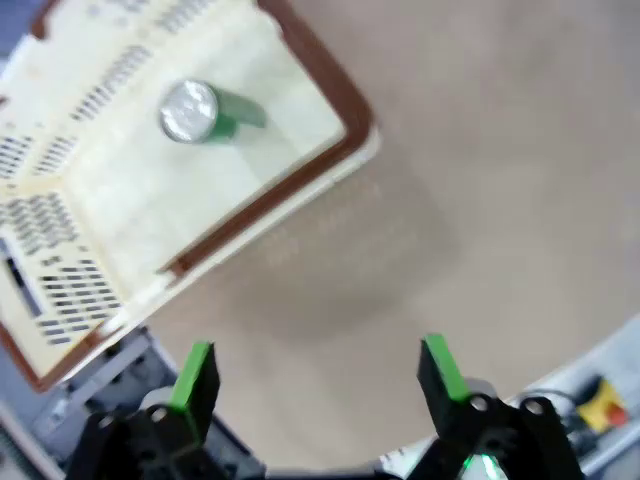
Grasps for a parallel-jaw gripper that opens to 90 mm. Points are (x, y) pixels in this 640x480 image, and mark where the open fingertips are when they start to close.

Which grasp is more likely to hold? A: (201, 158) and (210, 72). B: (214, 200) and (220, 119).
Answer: A

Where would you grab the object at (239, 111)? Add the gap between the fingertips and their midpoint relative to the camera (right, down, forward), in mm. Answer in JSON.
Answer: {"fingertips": [[193, 156], [216, 74]], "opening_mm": 72, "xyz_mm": [-95, -110, 280]}

